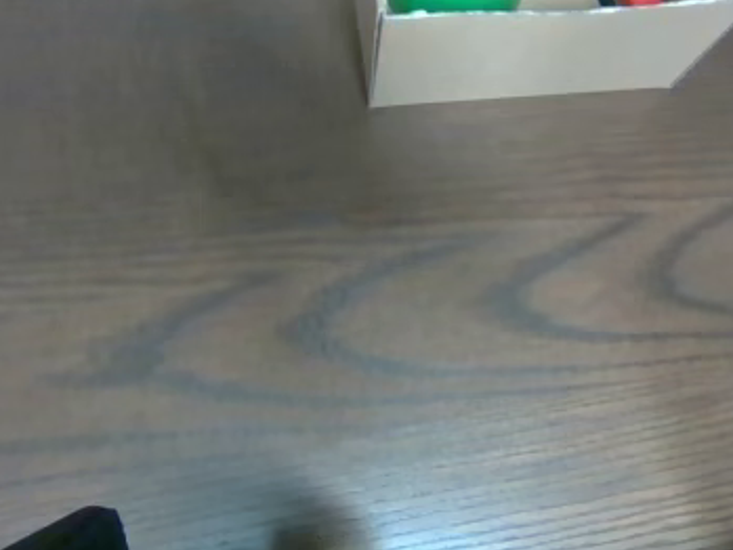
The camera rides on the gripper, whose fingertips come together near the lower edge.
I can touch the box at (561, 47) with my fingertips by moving 63 mm right, 38 mm up and 302 mm forward.
